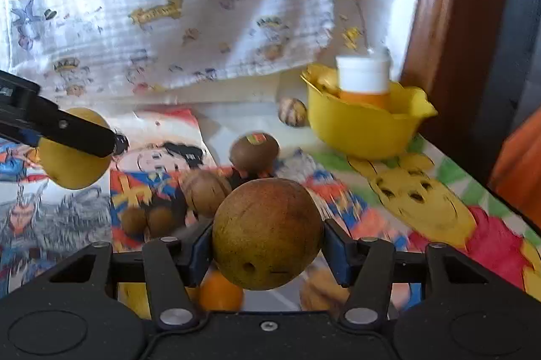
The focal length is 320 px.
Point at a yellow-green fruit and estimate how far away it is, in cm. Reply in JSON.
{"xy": [266, 229], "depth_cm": 11.2}
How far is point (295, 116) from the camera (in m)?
0.529
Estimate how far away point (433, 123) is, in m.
0.572
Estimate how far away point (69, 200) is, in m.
0.289
